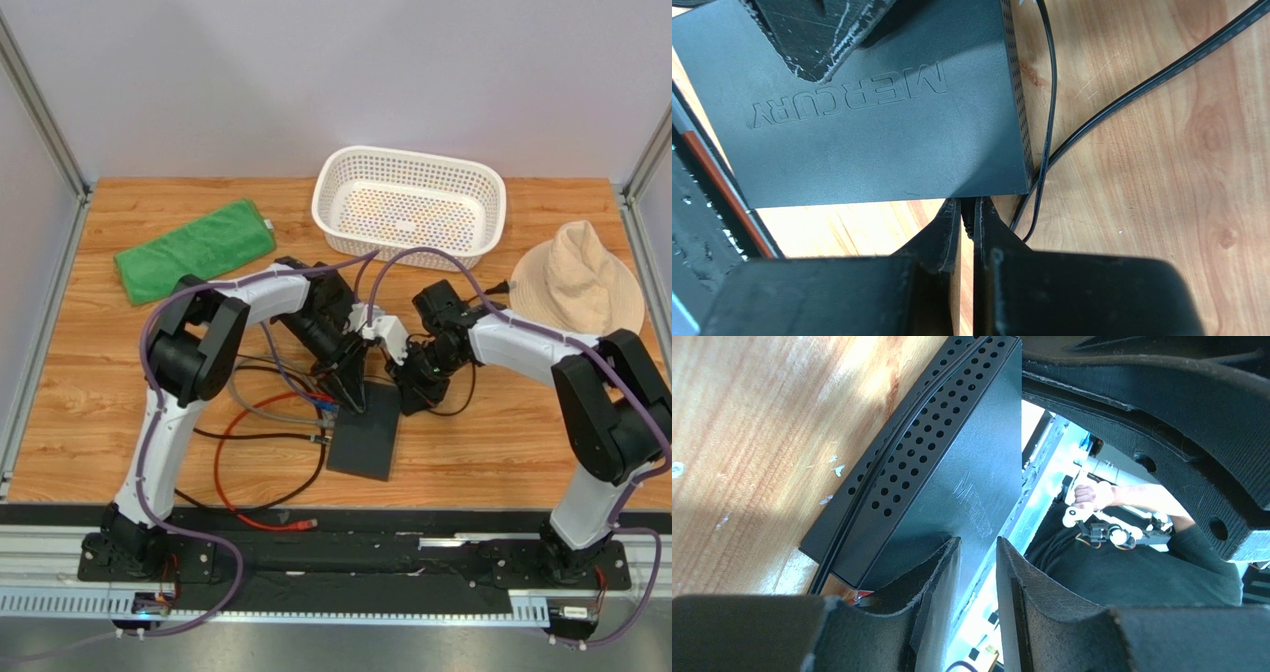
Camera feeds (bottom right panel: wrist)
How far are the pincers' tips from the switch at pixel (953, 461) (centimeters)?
5.5
